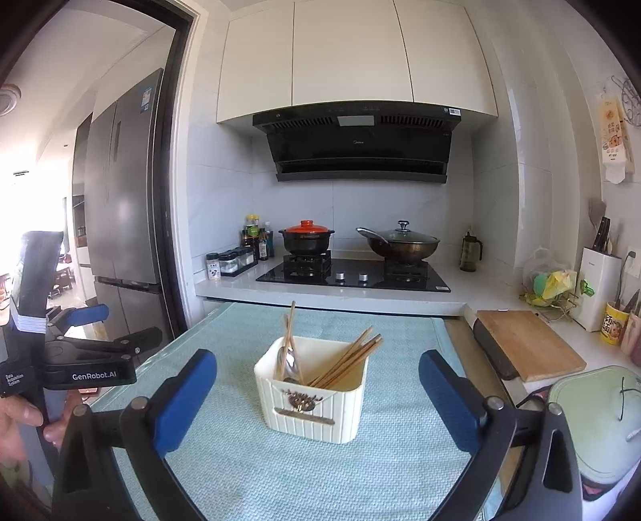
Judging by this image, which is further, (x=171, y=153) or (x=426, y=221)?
(x=426, y=221)

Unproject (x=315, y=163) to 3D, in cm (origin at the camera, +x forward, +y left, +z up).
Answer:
(113.9, 0.7, 56.7)

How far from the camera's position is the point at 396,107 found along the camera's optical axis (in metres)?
0.74

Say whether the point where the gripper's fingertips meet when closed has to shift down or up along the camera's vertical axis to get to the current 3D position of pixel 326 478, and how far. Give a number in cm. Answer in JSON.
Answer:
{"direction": "down", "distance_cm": 24.6}

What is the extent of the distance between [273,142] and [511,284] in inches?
47.39

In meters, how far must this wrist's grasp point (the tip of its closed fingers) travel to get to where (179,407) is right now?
0.08

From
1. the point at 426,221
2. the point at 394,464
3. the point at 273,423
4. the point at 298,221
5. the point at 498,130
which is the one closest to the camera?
the point at 394,464

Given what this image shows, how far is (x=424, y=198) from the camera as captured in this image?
1.14 meters

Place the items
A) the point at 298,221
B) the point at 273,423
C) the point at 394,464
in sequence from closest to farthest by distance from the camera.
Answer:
the point at 394,464
the point at 273,423
the point at 298,221

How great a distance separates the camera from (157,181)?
2.481 ft

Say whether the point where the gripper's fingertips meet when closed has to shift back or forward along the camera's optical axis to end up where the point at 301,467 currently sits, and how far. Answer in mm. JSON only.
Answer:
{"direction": "forward", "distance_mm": 152}

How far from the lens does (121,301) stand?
3.441 feet

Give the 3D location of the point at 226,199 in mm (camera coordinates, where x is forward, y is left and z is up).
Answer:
(1095, 435, 377)

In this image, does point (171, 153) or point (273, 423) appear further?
point (171, 153)

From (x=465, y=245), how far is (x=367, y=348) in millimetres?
979

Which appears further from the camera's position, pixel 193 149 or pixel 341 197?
pixel 341 197

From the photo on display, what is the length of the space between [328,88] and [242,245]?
0.88 meters

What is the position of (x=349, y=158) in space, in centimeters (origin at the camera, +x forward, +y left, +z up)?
(105.6, -15.7, 55.8)

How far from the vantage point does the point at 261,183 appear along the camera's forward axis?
131.4 cm

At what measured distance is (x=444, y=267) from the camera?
111.0cm

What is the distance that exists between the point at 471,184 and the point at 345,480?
1.36 m

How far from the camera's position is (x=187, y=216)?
843 millimetres

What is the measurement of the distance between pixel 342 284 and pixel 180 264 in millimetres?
622

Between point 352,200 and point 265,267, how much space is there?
1.842 ft

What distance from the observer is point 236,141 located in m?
1.10

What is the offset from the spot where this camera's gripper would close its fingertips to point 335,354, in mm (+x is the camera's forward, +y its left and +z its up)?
(282, -32, -96)

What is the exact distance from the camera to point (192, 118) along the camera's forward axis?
75.2 centimetres
